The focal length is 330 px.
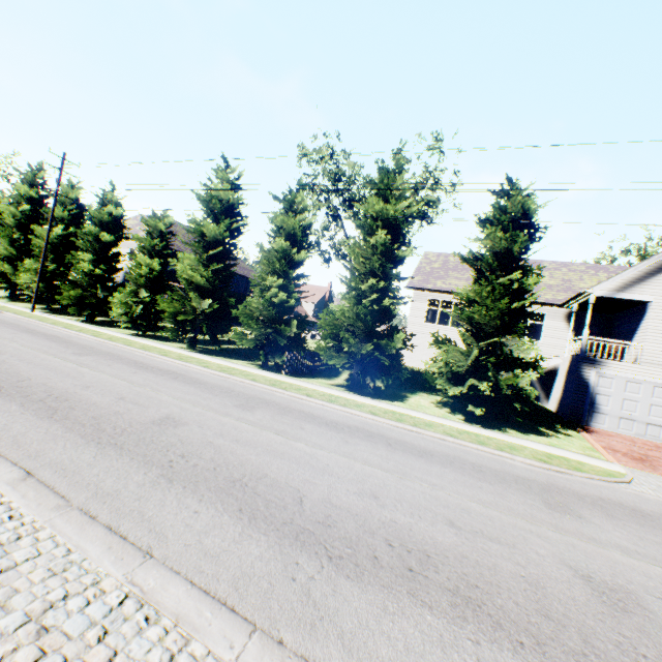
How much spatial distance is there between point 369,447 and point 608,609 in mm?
4991

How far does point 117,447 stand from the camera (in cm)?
568

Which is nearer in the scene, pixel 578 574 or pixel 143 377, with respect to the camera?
pixel 578 574

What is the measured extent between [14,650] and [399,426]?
9996 millimetres

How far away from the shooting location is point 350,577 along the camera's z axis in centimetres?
364

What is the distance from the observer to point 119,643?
8.13ft

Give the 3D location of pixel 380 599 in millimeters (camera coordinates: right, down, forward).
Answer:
(507, 2770, 3416)

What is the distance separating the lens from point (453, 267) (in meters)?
27.6

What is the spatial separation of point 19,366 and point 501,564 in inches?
492

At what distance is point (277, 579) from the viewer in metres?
3.41

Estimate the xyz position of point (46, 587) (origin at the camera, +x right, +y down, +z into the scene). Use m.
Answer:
(-2.43, 2.18, 2.82)

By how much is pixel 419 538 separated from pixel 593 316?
2312 cm

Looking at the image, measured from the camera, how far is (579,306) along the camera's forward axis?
67.1 ft

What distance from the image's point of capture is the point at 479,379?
13.6 meters

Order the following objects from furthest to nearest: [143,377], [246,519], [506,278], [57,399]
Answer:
[506,278], [143,377], [57,399], [246,519]

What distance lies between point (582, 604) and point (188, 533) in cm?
477

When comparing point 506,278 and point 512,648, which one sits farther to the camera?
point 506,278

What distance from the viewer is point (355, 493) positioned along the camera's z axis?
18.5 ft

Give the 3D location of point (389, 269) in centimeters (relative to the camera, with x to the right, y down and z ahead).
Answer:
(300, -316, 1700)

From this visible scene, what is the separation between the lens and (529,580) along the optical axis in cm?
422

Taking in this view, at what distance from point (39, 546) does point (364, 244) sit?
14602 millimetres

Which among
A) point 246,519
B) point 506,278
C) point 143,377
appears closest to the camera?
point 246,519

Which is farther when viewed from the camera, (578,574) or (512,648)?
(578,574)
